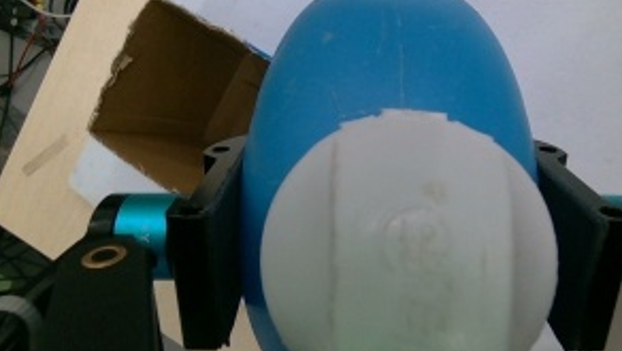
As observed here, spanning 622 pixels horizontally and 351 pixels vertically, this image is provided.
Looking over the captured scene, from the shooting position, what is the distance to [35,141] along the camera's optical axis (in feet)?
1.702

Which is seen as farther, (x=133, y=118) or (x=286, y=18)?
(x=286, y=18)

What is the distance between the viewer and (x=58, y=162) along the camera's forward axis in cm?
51.2

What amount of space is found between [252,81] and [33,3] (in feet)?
3.709

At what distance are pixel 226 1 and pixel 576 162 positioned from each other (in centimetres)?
35.0

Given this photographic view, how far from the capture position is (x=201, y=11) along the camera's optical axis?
451mm

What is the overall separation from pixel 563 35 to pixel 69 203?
513 millimetres

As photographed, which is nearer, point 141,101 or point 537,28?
point 141,101

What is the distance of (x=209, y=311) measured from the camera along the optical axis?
8.1 cm

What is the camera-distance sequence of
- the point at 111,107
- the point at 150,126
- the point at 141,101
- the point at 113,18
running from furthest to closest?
the point at 113,18
the point at 150,126
the point at 141,101
the point at 111,107

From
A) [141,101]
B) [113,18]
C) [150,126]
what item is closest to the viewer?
[141,101]

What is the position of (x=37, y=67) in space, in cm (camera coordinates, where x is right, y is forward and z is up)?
(-73.3, 127.2, 29.3)

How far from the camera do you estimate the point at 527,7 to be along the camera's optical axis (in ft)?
1.248

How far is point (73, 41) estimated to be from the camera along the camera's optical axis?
499 millimetres

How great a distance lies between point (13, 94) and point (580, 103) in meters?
1.394

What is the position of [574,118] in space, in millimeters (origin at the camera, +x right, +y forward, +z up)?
(224, 378, 49)

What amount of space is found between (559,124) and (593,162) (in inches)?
1.69

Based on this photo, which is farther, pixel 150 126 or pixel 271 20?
pixel 271 20

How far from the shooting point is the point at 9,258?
1245mm

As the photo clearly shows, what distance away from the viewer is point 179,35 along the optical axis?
0.339 meters

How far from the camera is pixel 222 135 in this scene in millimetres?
454

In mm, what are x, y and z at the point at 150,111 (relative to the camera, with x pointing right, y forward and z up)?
(-121, 358, 49)

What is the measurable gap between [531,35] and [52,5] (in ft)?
4.202
